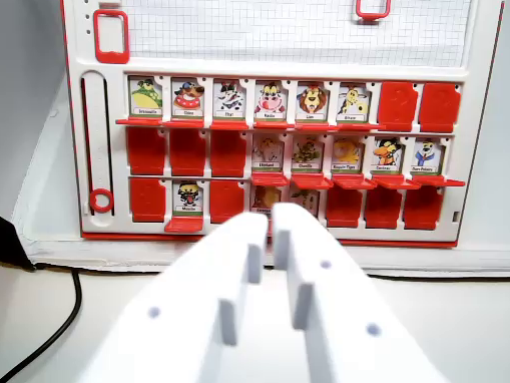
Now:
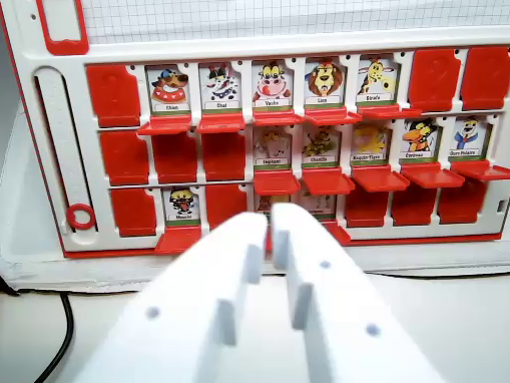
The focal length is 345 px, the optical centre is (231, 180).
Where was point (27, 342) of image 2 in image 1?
[37, 311]
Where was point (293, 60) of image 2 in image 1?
[287, 82]
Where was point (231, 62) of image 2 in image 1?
[240, 80]
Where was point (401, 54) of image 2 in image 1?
[371, 84]
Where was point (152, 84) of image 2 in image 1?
[175, 93]
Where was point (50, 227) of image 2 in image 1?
[70, 209]
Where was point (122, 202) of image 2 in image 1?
[138, 189]
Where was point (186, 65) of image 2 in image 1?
[204, 79]
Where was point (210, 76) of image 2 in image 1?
[222, 90]
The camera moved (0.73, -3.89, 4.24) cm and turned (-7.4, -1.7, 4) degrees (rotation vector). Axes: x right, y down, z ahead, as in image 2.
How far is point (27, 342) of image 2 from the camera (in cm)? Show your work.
Match in image 1: (37, 311)
Lens distortion: small
Corrected for the turn = (37, 311) rotated by (7.4, 1.7, -4) degrees = (65, 273)
Parallax in y = 273 − 342 = -69 px
Pixels from centre = 273 − 180 = 93 px
Depth = (focal length × move down − pixels from centre × move ahead) / parallax = (345 × (-3.89) − 93 × 4.24) / (-69) = (-1342.05 − 394.32) / (-69) = -1736.37 / (-69) = 25.2 cm
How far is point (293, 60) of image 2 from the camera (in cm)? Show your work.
Match in image 1: (287, 82)
Lens distortion: small
Corrected for the turn = (287, 82) rotated by (7.4, 1.7, -4) degrees = (292, 27)
Parallax in y = 27 − 60 = -33 px
Pixels from centre = 27 − 180 = -153 px
Depth = (focal length × move down − pixels from centre × move ahead) / parallax = (345 × (-3.89) − (-153) × 4.24) / (-33) = (-1342.05 − (-648.72)) / (-33) = -693.33 / (-33) = 21.0 cm
